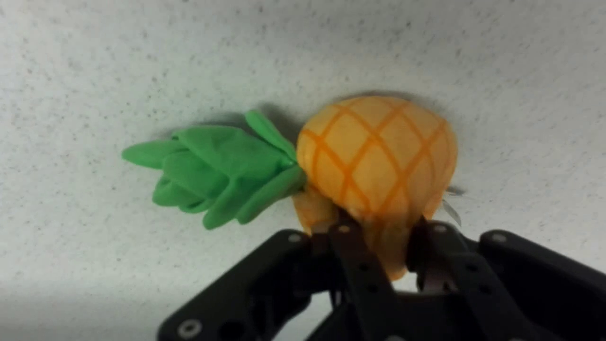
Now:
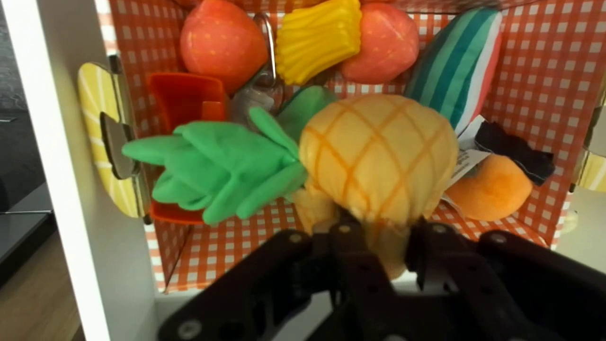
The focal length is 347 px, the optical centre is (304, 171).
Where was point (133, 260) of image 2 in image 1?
out of view
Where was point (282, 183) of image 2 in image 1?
moved
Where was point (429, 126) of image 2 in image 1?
moved
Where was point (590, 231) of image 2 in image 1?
out of view
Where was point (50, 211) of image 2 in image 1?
out of view
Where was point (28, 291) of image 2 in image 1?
out of view
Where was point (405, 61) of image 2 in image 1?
out of view
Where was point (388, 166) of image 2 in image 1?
moved
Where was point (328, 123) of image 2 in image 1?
moved
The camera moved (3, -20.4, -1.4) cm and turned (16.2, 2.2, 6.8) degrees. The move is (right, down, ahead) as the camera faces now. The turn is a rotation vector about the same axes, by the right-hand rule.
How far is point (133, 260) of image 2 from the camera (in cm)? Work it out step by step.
Match in image 1: out of view, so can't triangulate
Estimated depth: about 26.0 cm
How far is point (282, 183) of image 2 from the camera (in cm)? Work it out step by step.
Match in image 1: it moved, so can't triangulate
Estimated depth: about 15.4 cm
